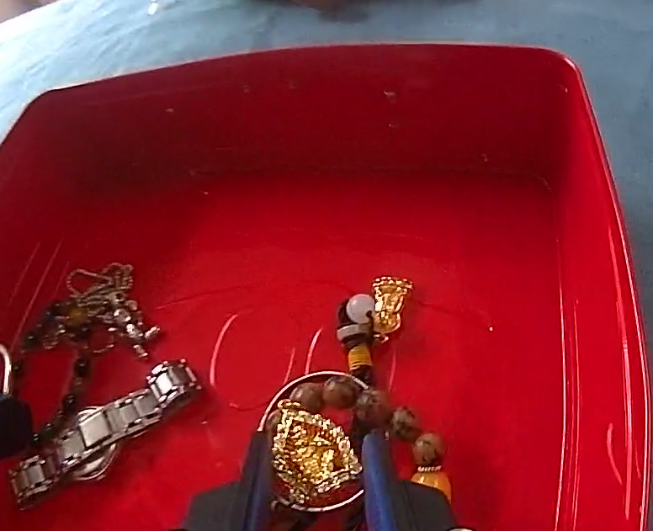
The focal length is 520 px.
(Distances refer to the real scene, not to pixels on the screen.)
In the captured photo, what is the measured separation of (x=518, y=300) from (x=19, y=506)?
0.718ft

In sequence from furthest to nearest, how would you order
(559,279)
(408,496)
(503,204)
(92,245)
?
(92,245), (503,204), (559,279), (408,496)

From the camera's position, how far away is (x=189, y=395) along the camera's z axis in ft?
0.610

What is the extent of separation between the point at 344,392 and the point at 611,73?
244 millimetres

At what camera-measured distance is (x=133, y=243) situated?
0.244 m

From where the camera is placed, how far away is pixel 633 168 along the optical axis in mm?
215

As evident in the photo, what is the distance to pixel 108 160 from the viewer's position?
0.257 metres

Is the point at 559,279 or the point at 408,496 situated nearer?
the point at 408,496

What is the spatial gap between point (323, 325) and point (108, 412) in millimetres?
92

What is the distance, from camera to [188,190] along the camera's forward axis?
257 mm

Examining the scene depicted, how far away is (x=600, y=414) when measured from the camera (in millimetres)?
128

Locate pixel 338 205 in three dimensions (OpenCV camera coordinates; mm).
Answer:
(6, -27, 232)

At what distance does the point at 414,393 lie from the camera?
0.177m

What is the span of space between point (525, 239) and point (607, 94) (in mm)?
119

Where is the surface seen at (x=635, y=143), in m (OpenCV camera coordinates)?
(0.156, -0.065, 0.224)

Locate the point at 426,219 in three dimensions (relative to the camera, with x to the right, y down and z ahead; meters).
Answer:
(0.043, -0.020, 0.219)

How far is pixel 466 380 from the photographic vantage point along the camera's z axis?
17.6cm

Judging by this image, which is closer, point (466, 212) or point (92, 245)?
point (466, 212)

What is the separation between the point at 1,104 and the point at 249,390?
15.26 inches

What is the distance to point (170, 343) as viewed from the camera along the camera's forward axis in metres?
0.206

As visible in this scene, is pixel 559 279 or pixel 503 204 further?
pixel 503 204

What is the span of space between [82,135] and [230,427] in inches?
6.66

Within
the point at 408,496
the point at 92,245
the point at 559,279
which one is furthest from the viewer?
the point at 92,245
